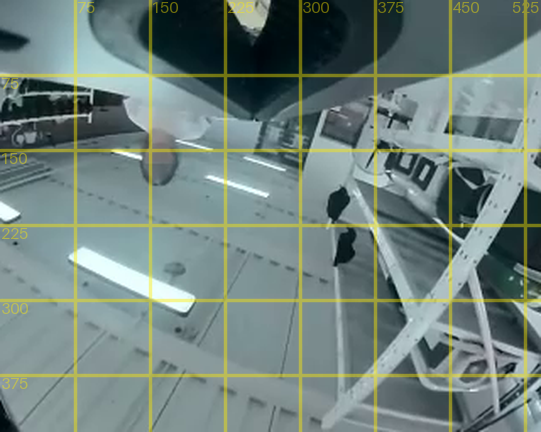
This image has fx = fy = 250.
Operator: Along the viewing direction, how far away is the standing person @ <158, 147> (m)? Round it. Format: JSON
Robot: {"estimate_m": 1.2}
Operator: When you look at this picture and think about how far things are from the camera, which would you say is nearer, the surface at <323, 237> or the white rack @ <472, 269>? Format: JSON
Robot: {"estimate": "white rack @ <472, 269>"}
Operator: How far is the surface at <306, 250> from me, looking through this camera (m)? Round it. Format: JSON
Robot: {"estimate_m": 3.9}
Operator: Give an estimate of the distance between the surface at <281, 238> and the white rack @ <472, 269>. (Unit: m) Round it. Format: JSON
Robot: {"estimate_m": 3.6}
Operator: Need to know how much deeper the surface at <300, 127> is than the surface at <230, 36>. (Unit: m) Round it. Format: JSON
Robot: {"estimate_m": 5.2}
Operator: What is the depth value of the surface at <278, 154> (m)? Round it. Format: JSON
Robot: {"estimate_m": 5.3}
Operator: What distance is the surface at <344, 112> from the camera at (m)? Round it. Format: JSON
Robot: {"estimate_m": 5.3}
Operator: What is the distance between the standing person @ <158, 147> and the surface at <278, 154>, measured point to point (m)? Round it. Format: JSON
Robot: {"estimate_m": 4.3}
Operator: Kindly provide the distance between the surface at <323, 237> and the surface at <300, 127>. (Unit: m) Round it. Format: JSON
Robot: {"estimate_m": 2.4}
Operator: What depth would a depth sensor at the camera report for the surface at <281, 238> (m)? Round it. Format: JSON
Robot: {"estimate_m": 4.0}
